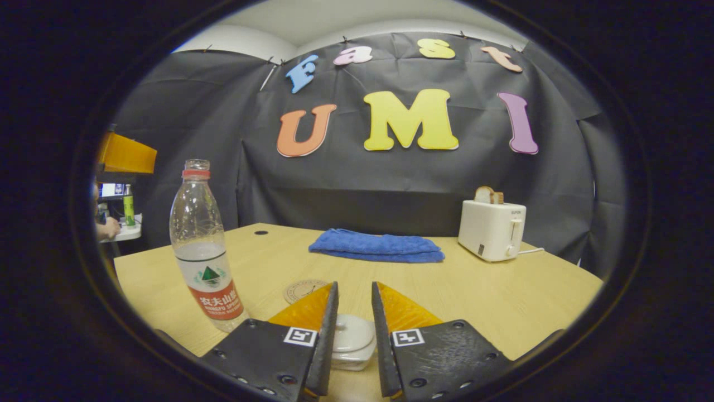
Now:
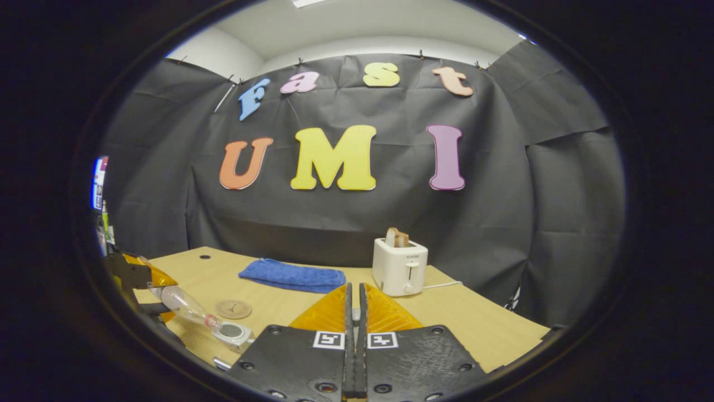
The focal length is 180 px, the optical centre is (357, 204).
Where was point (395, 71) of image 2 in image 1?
[447, 46]
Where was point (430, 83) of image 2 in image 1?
[483, 58]
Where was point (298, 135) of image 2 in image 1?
[366, 98]
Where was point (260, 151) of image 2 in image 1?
[323, 116]
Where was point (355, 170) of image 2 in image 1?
[435, 129]
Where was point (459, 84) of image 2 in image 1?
[508, 61]
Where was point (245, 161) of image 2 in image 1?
[306, 128]
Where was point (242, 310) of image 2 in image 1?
hidden
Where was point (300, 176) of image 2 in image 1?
[374, 137]
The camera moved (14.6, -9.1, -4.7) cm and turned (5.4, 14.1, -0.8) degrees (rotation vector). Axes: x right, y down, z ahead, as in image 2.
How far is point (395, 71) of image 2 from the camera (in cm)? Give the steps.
Same point in image 1: (447, 46)
Lens distortion: too large to triangulate
Estimated depth ≈ 67.9 cm
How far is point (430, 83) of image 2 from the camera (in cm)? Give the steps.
Same point in image 1: (483, 58)
Lens distortion: too large to triangulate
Estimated depth ≈ 62.2 cm
